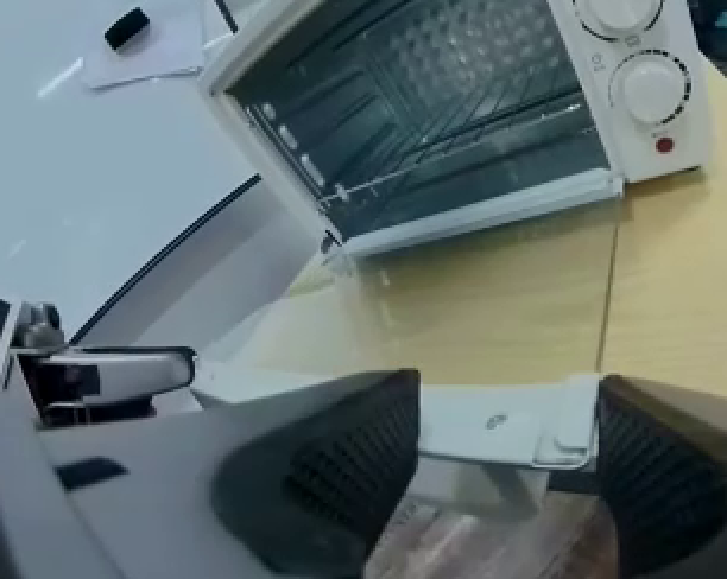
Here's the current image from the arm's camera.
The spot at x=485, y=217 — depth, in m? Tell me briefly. Depth: 0.294 m.
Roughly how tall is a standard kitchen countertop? A standard kitchen countertop is about 90 centimetres tall.
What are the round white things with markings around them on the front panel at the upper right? Control knobs
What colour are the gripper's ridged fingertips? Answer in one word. Black
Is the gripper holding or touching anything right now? Its fingers are on either side of the white edge of the open glass door, but it isn't clear whether they are touching it.
